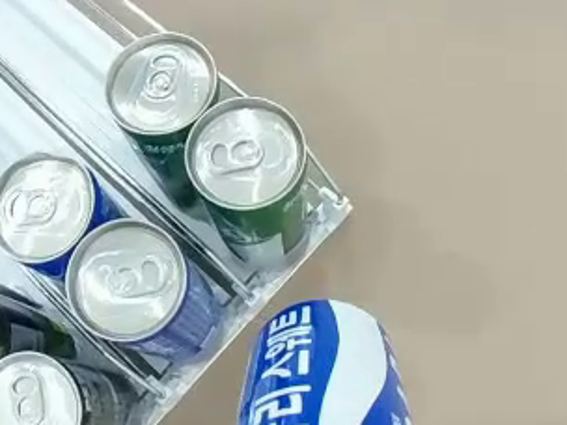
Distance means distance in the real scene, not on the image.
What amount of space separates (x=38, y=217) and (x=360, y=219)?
211mm

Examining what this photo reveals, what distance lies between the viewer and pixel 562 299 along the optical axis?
40.7 centimetres

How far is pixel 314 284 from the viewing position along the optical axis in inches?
16.30

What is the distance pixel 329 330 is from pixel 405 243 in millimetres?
250

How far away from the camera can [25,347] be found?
311 mm

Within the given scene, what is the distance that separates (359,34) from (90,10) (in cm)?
19.8

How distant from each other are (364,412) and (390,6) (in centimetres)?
38.7

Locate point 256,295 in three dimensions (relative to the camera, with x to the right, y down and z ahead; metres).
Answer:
(-0.016, 0.050, 0.403)

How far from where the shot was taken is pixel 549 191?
42.7 centimetres

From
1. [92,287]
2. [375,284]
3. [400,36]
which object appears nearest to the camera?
[92,287]

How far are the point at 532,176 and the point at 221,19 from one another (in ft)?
0.795

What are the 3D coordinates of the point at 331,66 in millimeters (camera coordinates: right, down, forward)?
(32, -101, 455)

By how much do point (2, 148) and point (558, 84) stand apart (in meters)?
0.393

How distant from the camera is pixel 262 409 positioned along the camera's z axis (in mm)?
148

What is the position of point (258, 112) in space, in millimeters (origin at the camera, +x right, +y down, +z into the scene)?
(-11, -44, 295)

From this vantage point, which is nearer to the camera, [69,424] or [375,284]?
[69,424]

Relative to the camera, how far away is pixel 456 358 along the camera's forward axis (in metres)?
0.398

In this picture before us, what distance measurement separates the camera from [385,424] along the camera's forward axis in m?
0.137

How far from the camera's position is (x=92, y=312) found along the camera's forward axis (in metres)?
0.270

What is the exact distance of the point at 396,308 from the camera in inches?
16.07

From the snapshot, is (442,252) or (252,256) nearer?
(252,256)

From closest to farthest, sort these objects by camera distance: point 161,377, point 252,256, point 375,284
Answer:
point 252,256 → point 161,377 → point 375,284

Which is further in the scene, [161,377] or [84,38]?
[84,38]
